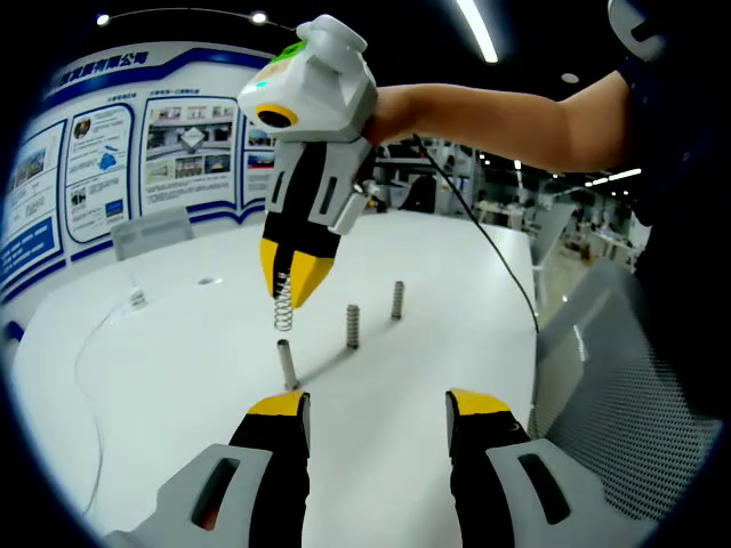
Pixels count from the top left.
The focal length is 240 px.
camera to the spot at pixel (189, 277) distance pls Roughly 0.451 m.
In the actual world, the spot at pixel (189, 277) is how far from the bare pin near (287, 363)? Roughly 0.441 m.
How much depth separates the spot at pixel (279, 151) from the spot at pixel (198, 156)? Roughly 1.281 m.
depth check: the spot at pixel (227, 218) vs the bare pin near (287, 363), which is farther The spot at pixel (227, 218).
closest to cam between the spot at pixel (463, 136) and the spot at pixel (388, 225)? The spot at pixel (463, 136).
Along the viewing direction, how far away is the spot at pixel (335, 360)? Roughly 0.268 m.
